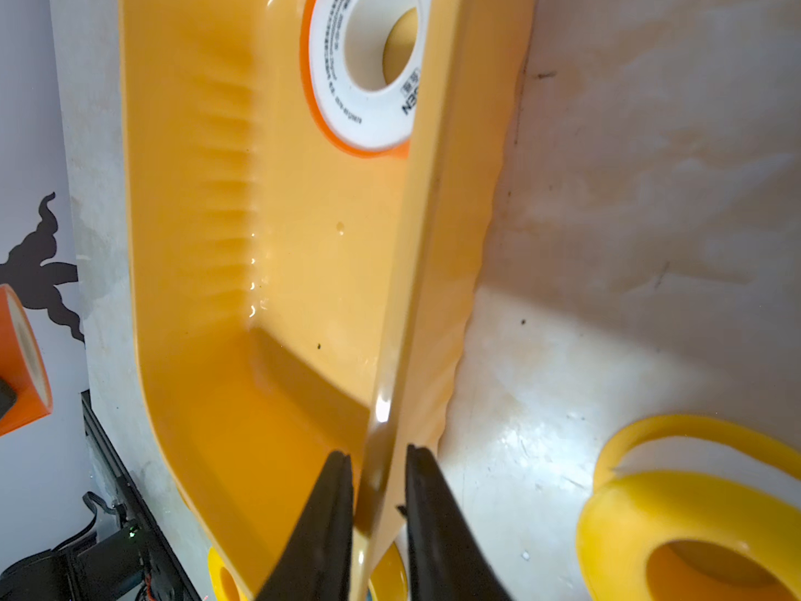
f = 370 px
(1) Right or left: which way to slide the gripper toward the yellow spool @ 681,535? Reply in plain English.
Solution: From what I can see, right.
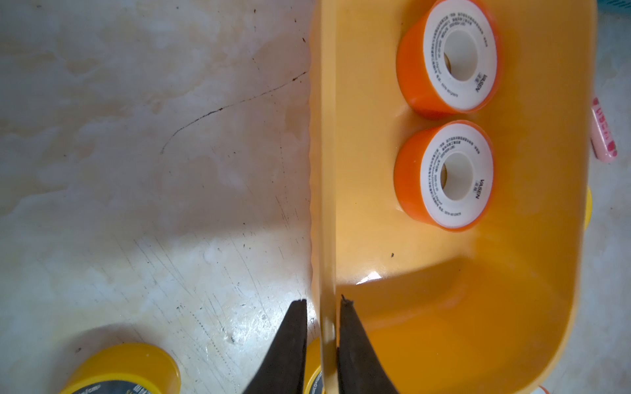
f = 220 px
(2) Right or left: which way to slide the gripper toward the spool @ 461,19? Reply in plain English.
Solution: From what I can see, right.
